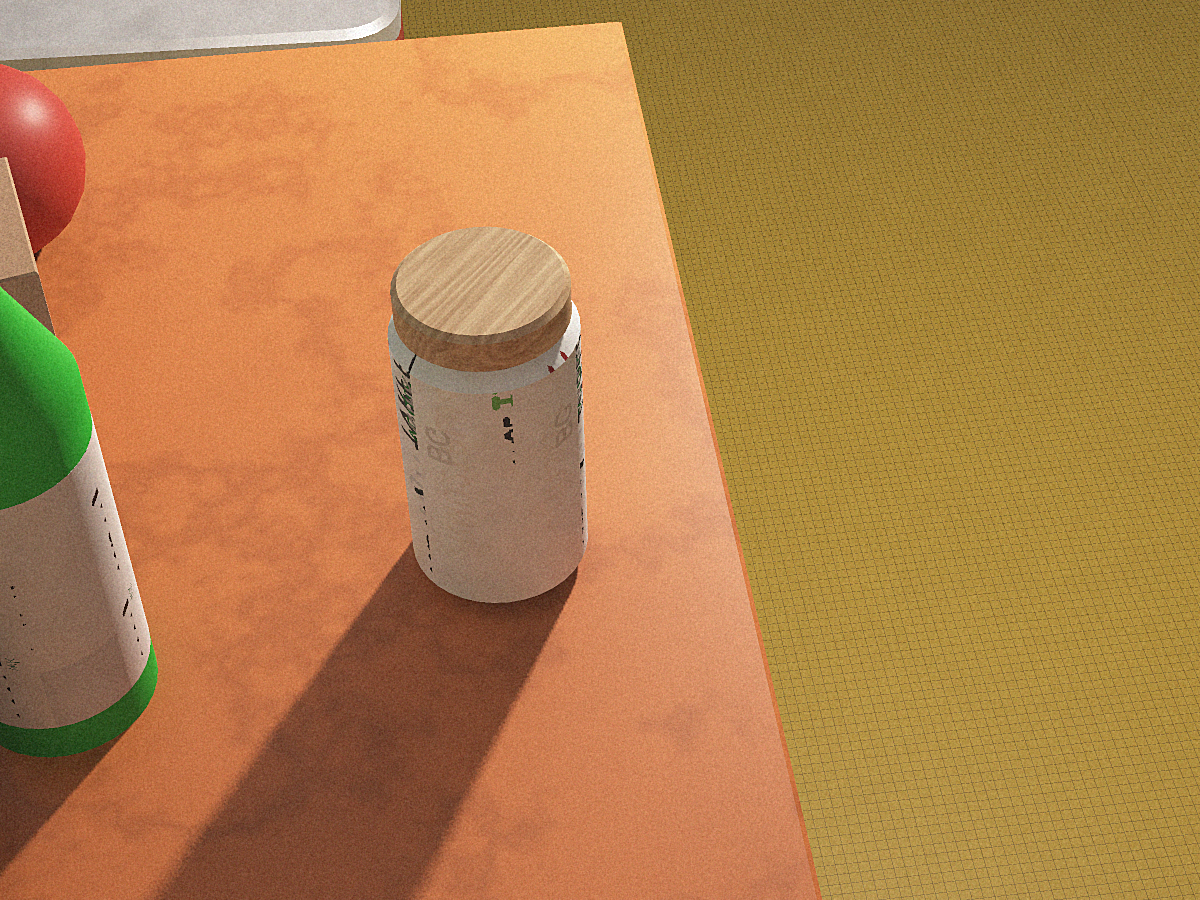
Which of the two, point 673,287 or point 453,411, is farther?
point 673,287

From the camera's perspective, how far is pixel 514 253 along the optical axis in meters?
0.65

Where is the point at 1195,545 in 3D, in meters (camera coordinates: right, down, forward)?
(0.518, 0.083, 1.798)

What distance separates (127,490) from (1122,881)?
3.387 feet

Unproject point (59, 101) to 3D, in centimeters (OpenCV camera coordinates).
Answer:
(-21.7, -14.0, 82.8)

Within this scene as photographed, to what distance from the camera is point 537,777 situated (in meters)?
0.66

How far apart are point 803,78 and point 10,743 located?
1771 millimetres

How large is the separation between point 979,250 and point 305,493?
1.44 meters

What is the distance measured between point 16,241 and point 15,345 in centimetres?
13.9

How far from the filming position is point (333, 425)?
0.77 m

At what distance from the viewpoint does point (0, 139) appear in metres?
0.79

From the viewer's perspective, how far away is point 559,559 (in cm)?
69.9

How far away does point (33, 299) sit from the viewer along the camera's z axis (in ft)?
2.28

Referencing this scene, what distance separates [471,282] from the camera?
640 millimetres

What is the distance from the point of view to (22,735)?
659mm

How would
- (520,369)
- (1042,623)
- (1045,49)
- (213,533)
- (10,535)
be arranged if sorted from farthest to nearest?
(1045,49)
(1042,623)
(213,533)
(520,369)
(10,535)

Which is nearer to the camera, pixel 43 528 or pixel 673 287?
pixel 43 528
